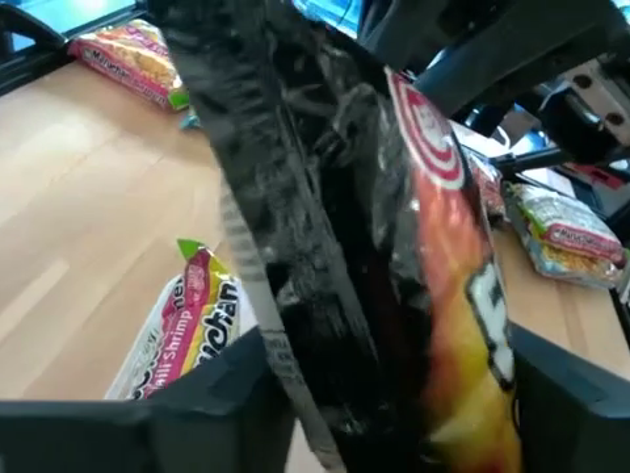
From where this photo was taken, how far away is point [92, 275]? Reply in plain English.
Point [92, 275] has a depth from the camera of 31.7 centimeters.
Can you tell how far point [205, 66] is from the camera? Reply in plain English.
Looking through the camera, point [205, 66] is about 5.6 centimeters away.
Distance between point [205, 66] and point [570, 58] please
Reply in plain English.
distance from point [205, 66] to point [570, 58] is roughly 11.8 centimeters
Tell me how far into the scene point [436, 396] sits, measured from the camera. Reply in plain English.
Point [436, 396] sits 6.2 centimeters from the camera.
What's the depth to point [574, 61]? Reply in plain English.
The depth of point [574, 61] is 12.4 centimeters.
checking depth order, point [570, 58] or point [621, 141] nearer the camera? Reply in plain English.
Between point [621, 141] and point [570, 58], the nearer to the camera turns out to be point [570, 58].
